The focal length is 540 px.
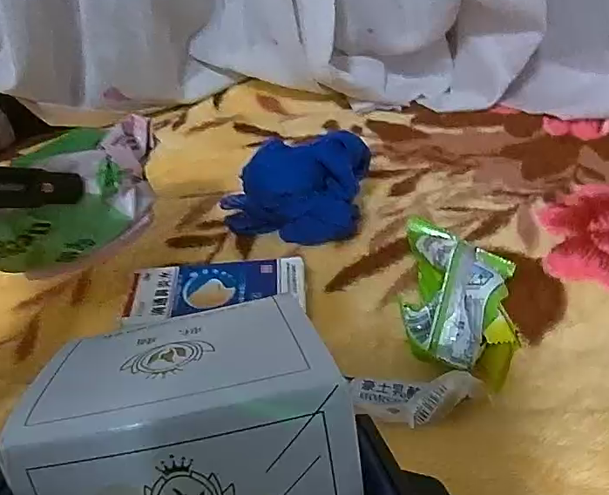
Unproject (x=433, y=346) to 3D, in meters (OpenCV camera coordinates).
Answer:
(0.070, 0.051, 0.280)

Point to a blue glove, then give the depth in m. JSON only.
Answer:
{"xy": [303, 186], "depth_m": 0.387}

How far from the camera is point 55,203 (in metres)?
0.214

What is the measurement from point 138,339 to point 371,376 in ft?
0.671

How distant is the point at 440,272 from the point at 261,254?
14.1 centimetres

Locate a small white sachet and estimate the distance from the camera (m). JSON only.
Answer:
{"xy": [416, 395], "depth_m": 0.252}

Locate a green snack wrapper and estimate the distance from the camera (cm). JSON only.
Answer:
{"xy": [456, 303], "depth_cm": 28.8}

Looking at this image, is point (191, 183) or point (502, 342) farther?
point (191, 183)

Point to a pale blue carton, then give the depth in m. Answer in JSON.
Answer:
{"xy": [194, 478], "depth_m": 0.084}

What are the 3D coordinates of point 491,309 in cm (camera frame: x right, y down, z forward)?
(9.9, 3.0, 26.7)

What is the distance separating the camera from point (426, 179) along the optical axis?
477 mm

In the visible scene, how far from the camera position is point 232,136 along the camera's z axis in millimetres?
592

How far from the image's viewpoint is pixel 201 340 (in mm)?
114

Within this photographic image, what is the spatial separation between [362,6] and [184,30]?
219 mm

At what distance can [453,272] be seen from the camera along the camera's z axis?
0.301 meters

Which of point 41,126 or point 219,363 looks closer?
point 219,363

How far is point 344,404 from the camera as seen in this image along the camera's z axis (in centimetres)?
8.7

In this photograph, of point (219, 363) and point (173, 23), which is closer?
point (219, 363)

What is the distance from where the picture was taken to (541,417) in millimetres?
249

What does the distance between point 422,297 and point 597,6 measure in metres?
0.436

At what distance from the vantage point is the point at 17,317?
371 mm
